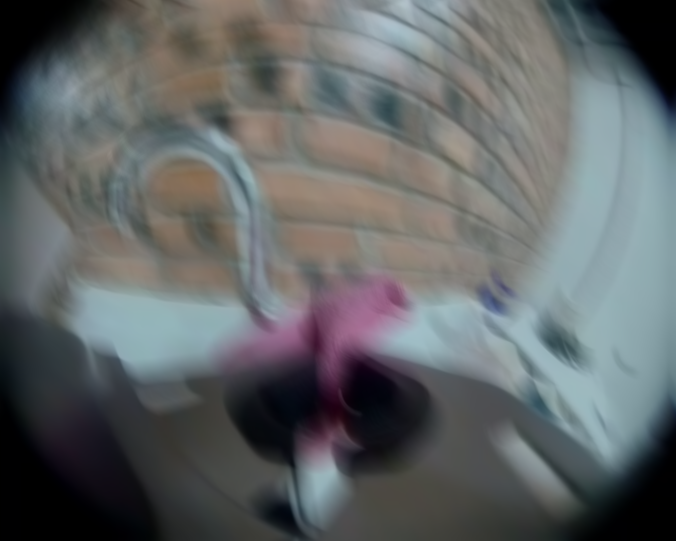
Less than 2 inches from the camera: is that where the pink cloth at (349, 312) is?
No

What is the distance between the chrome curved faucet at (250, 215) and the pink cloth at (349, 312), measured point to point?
Looks like 3.7 inches.

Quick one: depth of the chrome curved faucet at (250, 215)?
Roughly 4.0 inches from the viewpoint.

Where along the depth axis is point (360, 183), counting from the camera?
Roughly 7.1 inches.

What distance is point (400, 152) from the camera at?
Depth: 6.6 inches.

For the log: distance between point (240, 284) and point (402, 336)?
Best guess: 11.4 inches.

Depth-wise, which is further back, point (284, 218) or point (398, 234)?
The farther one is point (398, 234).

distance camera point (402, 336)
Estimated at 10.7 inches.

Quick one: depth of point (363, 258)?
9.5 inches, roughly.

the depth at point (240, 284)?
About 8.4 inches from the camera.

